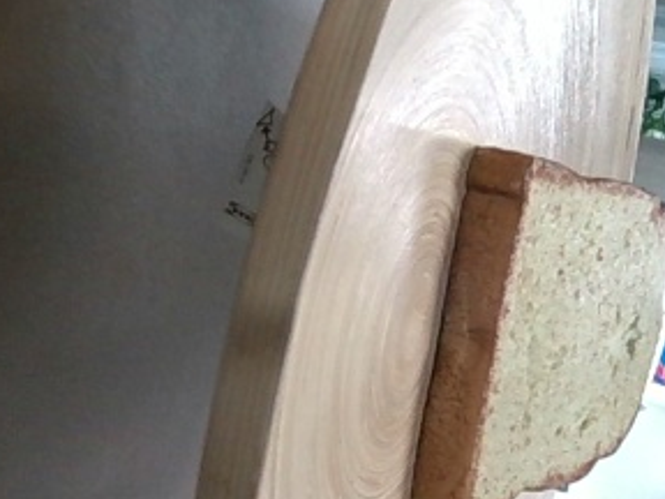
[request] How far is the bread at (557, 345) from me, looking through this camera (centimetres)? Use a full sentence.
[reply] From the look of it, the bread at (557, 345) is 25.9 cm from the camera.
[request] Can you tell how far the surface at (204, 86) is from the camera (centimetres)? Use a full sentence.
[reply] From the viewpoint of this photo, the surface at (204, 86) is 30.3 cm away.
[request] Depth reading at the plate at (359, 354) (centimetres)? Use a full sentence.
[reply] Measured from the camera, the plate at (359, 354) is 18.9 cm away.
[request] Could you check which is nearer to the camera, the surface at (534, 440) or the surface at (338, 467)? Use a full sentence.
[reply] Comparing how far the surface at (534, 440) and the surface at (338, 467) are from the camera, the nearer is the surface at (338, 467).
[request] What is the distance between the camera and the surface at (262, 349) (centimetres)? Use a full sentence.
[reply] Measured from the camera, the surface at (262, 349) is 11.9 cm away.
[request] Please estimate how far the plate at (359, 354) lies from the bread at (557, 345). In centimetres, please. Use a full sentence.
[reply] Measured in 3D, the distance from the plate at (359, 354) to the bread at (557, 345) is 9.1 cm.
